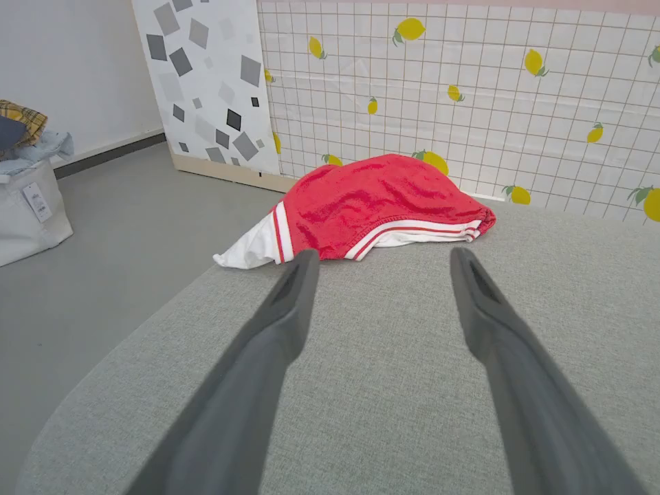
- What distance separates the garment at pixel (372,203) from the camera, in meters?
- 0.38 meters
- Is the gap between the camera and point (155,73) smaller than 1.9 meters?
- yes
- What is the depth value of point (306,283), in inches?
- 4 inches
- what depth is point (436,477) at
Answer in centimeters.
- 19 centimeters
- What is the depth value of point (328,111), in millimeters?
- 1049 millimeters
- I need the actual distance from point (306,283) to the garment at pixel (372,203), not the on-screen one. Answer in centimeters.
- 30 centimeters
